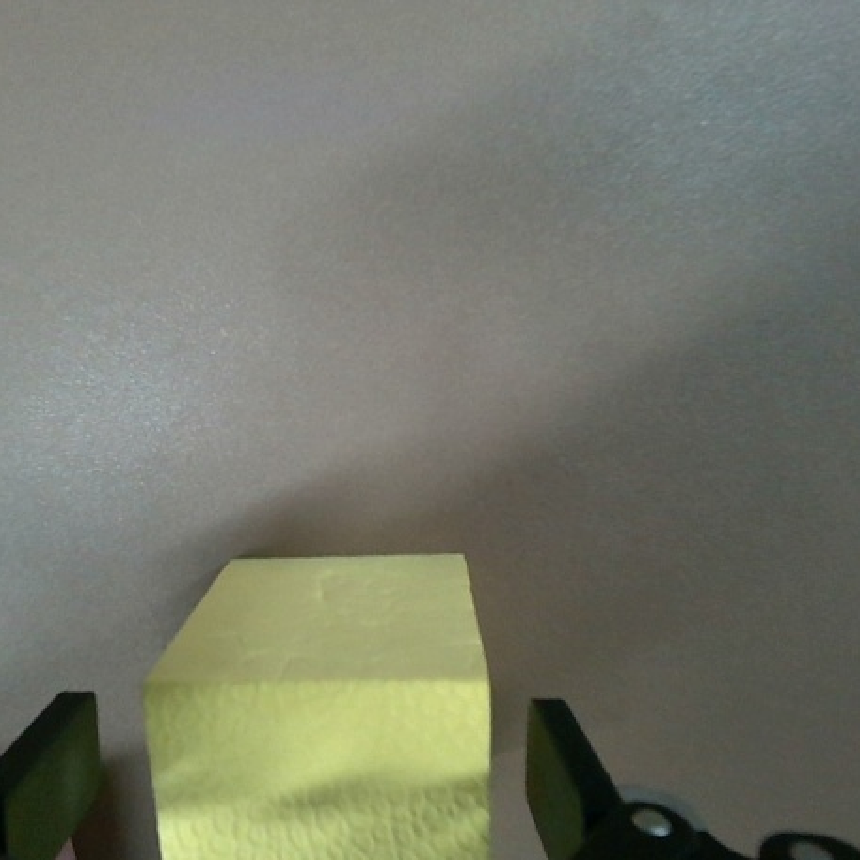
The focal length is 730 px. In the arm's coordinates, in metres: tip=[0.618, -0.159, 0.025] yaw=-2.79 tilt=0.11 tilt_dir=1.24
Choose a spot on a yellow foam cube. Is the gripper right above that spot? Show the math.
Yellow foam cube: at (318, 710)
Going straight down, the gripper lands at: (313, 735)
Offset right in the picture ≈ 0.006 m
Offset up in the picture ≈ 0.025 m
Picture right, in the arm's axes = (cos(yaw), sin(yaw)) = (cos(-2.79), sin(-2.79)) = (-0.939, -0.344)
Picture up, in the arm's axes = (-sin(yaw), cos(yaw)) = (0.344, -0.939)
Move = offset right × picture right + offset up × picture up = 0.006 × (-0.939, -0.344) + 0.025 × (0.344, -0.939) = (0.003, -0.026) m
New position = tip + move = (0.618, -0.159) + (0.003, -0.026) = (0.621, -0.185) m
Length of the move = √(0.003² + (-0.026)²) = 0.026 m
Lined up (within 0.02 m)? 0.026 ≥ 0.02, so no
